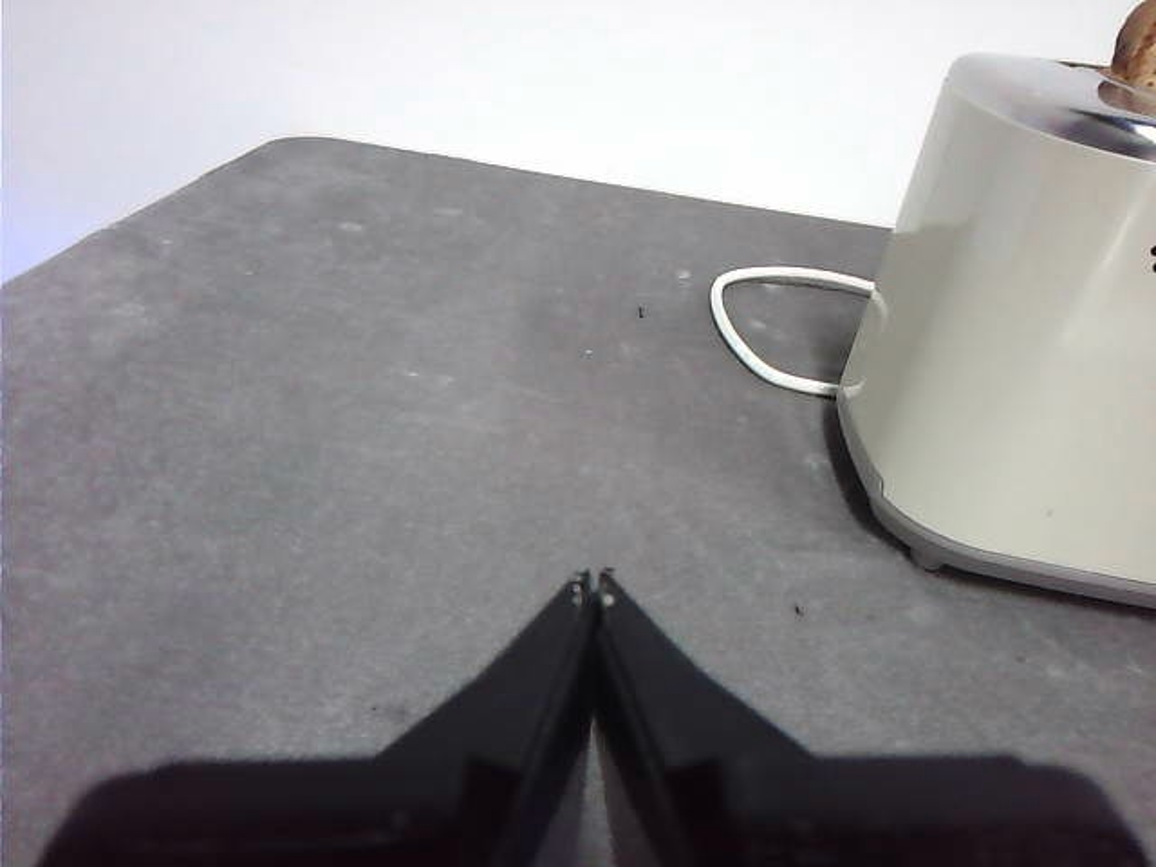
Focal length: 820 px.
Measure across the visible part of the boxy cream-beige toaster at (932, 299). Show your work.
True size ≈ 18.5 cm
Endpoints: (932, 114), (932, 569)
Apparent size = 569 - 114 = 455 px
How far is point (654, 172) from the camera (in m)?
0.745
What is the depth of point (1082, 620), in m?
0.324
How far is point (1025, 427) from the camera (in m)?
0.289
